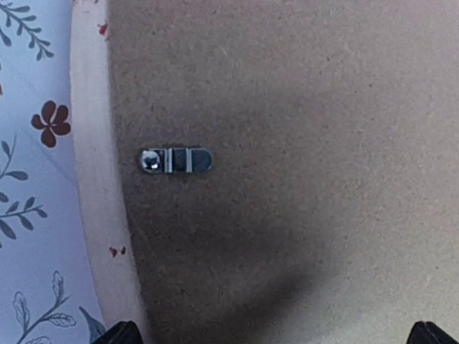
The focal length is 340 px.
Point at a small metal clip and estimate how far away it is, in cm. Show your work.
Pixel: (158, 160)
Edge pixels: (140, 160), (211, 160)
Size in pixels = 211 − 140 = 71 px
Physical size ≈ 2.6 cm
Distance from the camera = focal length × physical size / size in pixels = 340 × 2.6 / 71 = 12.5 cm
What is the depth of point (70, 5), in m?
0.115
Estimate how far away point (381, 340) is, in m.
0.143
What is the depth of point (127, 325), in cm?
8.7
